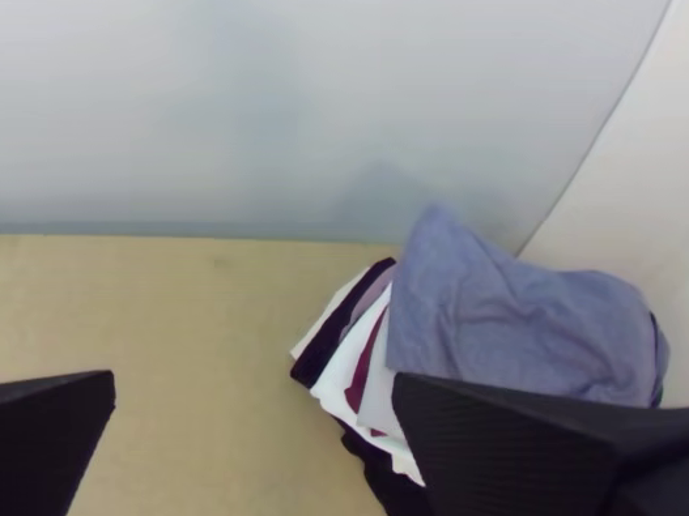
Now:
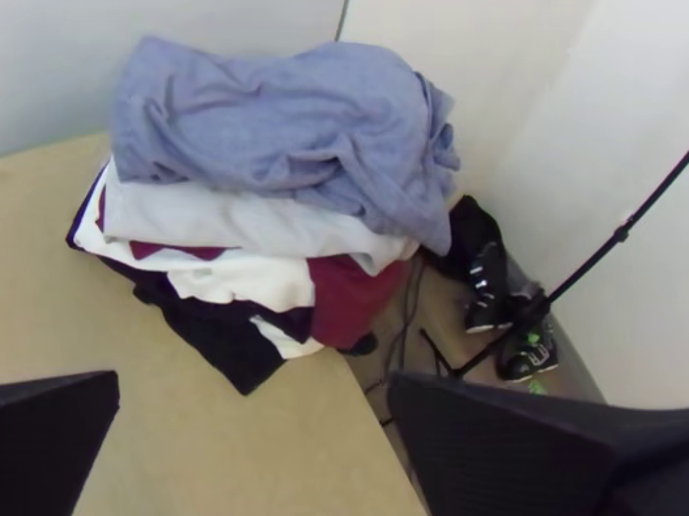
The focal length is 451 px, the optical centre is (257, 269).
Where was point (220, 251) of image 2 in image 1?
hidden
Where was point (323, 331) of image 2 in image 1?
out of view
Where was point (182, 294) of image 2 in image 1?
[396, 469]
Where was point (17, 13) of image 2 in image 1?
[278, 98]
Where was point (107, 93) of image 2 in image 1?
[342, 197]
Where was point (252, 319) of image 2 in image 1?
hidden
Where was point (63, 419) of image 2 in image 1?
on the gripper
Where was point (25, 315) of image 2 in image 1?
[229, 430]
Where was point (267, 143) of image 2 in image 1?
[531, 384]
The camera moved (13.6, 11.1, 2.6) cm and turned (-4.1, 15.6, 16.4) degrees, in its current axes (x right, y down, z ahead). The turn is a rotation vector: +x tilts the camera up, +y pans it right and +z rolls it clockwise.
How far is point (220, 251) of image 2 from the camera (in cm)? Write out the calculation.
Same point in image 1: hidden, so can't triangulate
Depth by eye ≈ 35.7 cm
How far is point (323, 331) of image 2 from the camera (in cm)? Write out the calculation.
Same point in image 1: out of view, so can't triangulate
Depth by eye ≈ 39.6 cm
